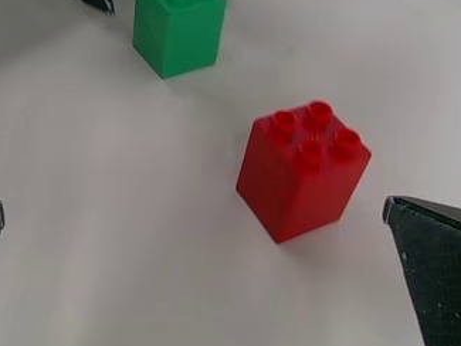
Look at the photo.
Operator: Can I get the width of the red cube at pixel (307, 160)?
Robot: ~1.9 inches.
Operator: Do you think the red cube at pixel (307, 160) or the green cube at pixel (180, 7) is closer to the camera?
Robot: The red cube.
